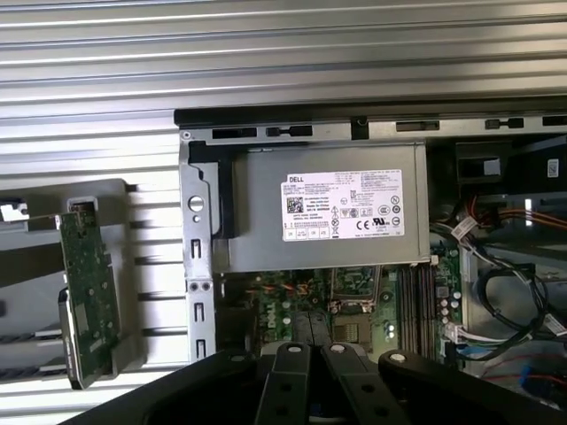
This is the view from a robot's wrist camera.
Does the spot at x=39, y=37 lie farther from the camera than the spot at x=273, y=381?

Yes

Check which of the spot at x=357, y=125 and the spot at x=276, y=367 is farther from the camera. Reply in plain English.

Comparing how far the spot at x=357, y=125 and the spot at x=276, y=367 are from the camera, the farther is the spot at x=357, y=125.

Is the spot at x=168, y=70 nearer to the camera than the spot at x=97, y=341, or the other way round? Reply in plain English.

Of the spot at x=168, y=70 and the spot at x=97, y=341, the one nearer the lens is the spot at x=97, y=341.

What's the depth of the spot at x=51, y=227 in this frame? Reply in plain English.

The depth of the spot at x=51, y=227 is 0.362 meters.

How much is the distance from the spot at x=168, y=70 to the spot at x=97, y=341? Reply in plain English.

Taking depth into account, the spot at x=168, y=70 and the spot at x=97, y=341 are 0.282 meters apart.

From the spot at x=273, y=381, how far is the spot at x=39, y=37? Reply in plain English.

Between the spot at x=273, y=381 and the spot at x=39, y=37, the distance is 0.448 meters.

